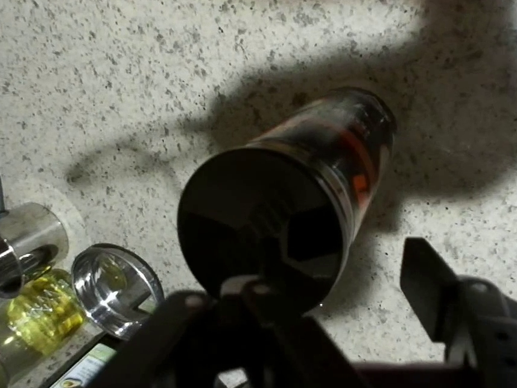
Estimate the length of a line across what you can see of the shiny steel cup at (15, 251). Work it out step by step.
Real size ≈ 9.0 cm
Opposite edges: (3, 213), (25, 283)
Size in pixels = sqrt((25 - 3)^2 + (283 - 213)^2) = 73 px
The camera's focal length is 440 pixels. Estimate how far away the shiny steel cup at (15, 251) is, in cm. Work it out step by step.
Distance = focal length * real size / size in pixels = 440 * 9.0 / 73 = 54.2 cm
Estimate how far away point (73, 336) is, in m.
0.613
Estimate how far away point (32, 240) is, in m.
0.545
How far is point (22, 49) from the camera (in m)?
0.485
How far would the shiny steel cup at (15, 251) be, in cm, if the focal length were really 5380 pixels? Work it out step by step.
Distance = focal length * real size / size in pixels = 5380 * 9.0 / 73 = 663.3 cm
